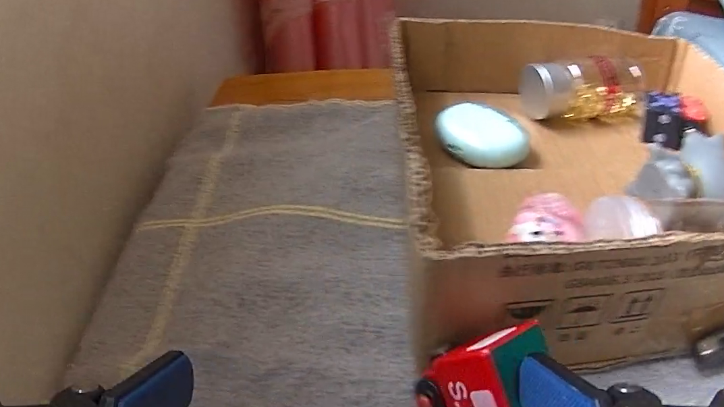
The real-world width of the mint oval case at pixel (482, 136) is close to 0.06 m.
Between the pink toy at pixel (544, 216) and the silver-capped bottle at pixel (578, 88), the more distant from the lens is the silver-capped bottle.
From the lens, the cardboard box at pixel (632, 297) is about 0.17 m away.
